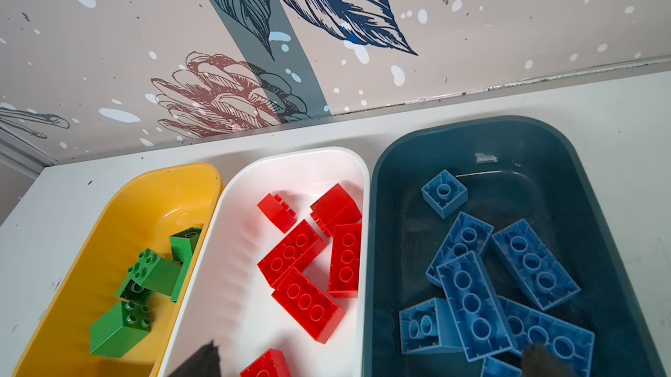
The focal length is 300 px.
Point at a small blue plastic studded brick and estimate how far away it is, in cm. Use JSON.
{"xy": [446, 194], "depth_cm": 30.4}
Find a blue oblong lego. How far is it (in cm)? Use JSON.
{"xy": [539, 273], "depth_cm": 23.3}
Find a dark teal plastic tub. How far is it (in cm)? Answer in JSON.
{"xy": [515, 162], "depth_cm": 29.5}
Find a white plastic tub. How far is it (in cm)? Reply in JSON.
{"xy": [233, 315], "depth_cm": 30.2}
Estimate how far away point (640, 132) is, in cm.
29.8
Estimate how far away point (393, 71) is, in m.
0.406
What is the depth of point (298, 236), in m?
0.313
